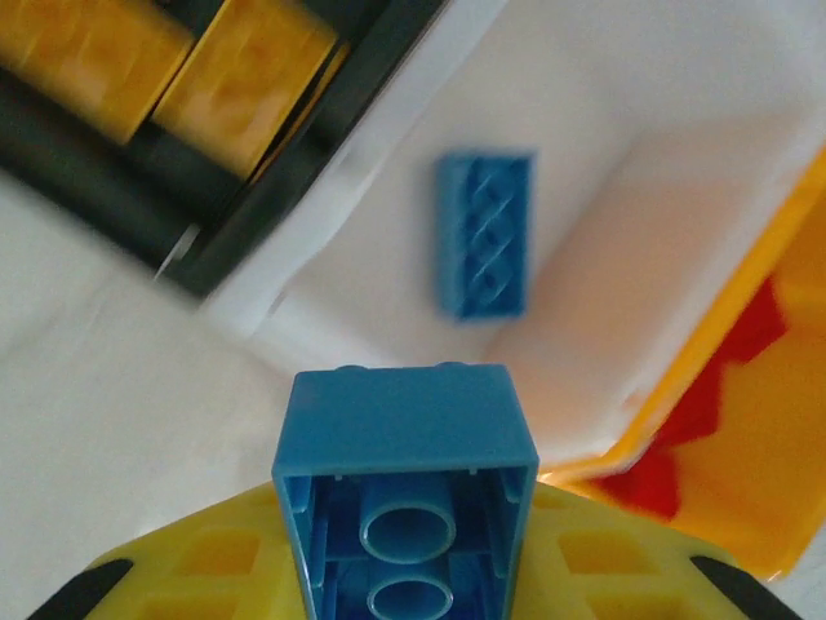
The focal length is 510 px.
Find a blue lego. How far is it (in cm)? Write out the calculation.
Location: (405, 465)
Edges: (278, 491), (532, 491)
Size in the image = 532 − 278 = 254 px
Actual size ≈ 3.2 cm
Distance from the camera = focal length × actual size / size in the image = 510 × 3.2 / 254 = 6.4 cm
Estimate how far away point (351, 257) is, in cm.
19.6
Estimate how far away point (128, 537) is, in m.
0.19
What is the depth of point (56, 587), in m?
0.19
